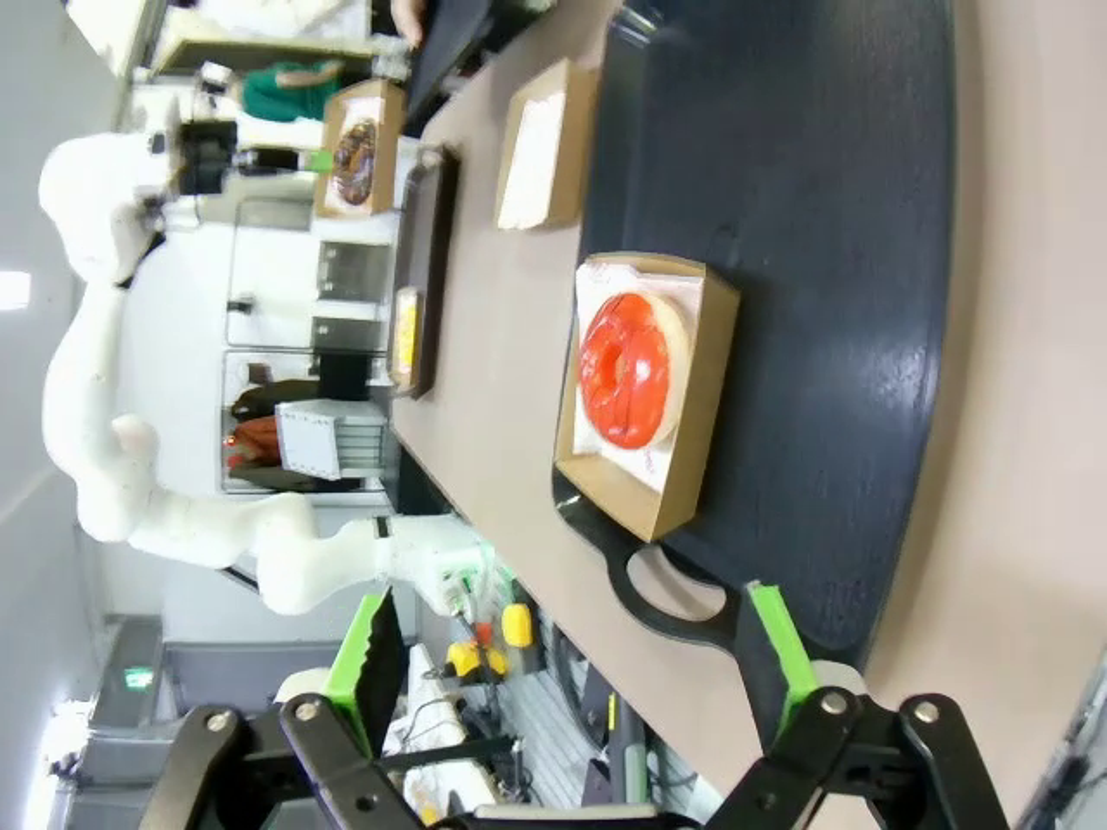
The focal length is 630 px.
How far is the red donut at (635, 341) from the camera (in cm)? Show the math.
Real size ≈ 8.6 cm
Opposite edges: (624, 446), (641, 295)
Size in the image = √((641 − 624)² + (446 − 295)²) = 152 px
Depth = focal length × real size / size in the image = 630 × 8.6 / 152 = 35.6 cm
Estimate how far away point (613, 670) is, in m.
0.43
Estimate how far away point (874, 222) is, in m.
0.24
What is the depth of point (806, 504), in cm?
27.3
